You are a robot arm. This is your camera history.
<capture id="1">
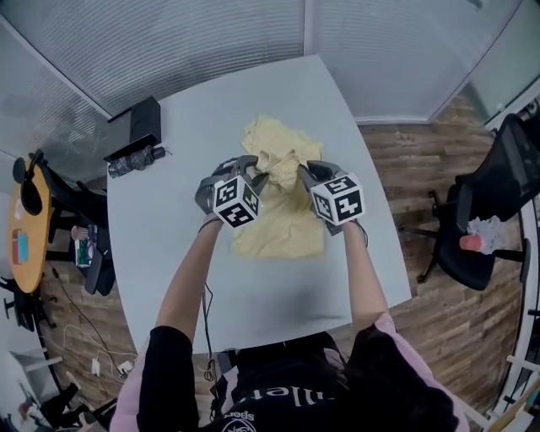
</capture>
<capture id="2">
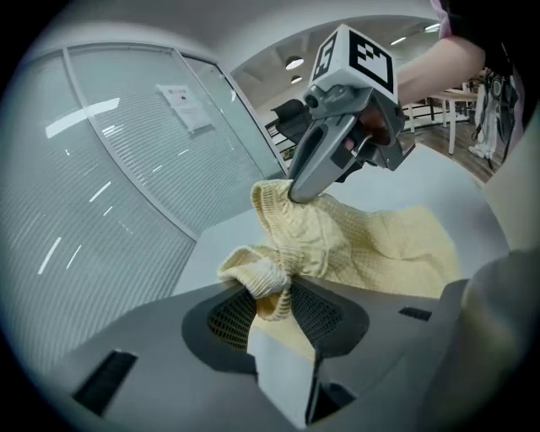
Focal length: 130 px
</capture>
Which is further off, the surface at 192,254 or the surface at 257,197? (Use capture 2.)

The surface at 192,254.

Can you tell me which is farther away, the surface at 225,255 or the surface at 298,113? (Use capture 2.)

The surface at 298,113.

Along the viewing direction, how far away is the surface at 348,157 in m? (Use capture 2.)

0.111 meters.

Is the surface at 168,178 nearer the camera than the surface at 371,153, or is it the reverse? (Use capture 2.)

The surface at 371,153.

